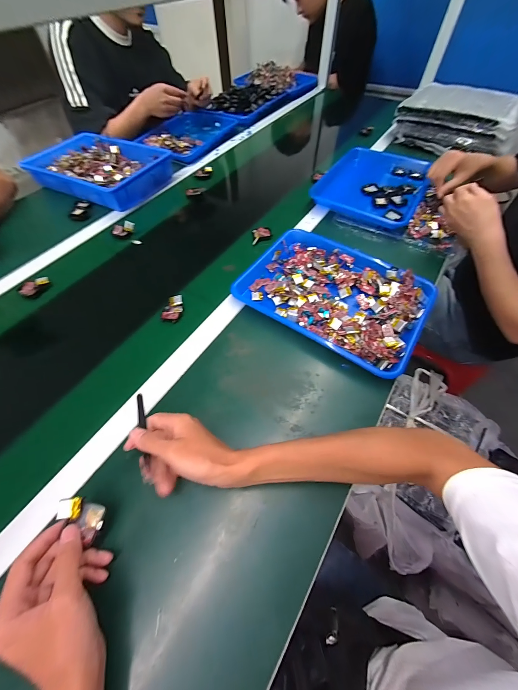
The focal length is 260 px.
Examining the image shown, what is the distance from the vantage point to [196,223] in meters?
1.547

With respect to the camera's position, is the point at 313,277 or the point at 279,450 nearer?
the point at 279,450

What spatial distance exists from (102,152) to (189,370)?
83.1 cm

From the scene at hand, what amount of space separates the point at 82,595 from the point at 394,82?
7.049ft

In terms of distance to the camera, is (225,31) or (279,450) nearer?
(279,450)

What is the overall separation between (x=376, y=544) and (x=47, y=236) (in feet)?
3.944

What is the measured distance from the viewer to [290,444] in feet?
0.998

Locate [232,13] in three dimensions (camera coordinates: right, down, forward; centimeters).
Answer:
(-14.9, -187.4, 147.6)

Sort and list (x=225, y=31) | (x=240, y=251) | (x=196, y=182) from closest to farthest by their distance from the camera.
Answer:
(x=240, y=251) < (x=196, y=182) < (x=225, y=31)

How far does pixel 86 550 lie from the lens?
0.949 ft

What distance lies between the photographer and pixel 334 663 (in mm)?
327

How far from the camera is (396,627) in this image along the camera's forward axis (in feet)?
1.218

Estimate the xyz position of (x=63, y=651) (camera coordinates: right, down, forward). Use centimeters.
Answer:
(-16.8, 26.4, 22.5)

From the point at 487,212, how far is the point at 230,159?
2327 mm

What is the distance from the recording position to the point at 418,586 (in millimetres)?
746

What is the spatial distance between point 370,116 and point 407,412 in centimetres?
175.4

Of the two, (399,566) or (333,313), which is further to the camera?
(399,566)

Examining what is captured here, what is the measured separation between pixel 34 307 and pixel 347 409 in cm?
62.1

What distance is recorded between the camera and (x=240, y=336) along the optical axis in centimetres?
46.8

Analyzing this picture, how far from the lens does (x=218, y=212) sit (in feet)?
5.432

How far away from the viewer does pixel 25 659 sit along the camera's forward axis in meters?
0.215

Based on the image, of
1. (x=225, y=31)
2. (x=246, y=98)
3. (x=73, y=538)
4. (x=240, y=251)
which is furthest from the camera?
(x=225, y=31)

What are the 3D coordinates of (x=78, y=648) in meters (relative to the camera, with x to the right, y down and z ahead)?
(-0.159, 0.267, 0.230)
